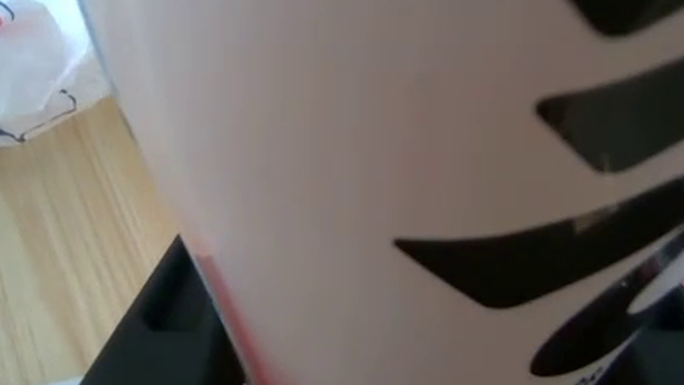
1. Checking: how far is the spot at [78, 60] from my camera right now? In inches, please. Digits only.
9.1
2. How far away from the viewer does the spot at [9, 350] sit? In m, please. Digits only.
0.177
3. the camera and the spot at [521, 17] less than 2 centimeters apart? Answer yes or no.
no
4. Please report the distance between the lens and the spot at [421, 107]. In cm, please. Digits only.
4.3
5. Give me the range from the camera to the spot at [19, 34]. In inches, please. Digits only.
7.8
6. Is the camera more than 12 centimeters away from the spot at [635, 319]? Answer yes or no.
no
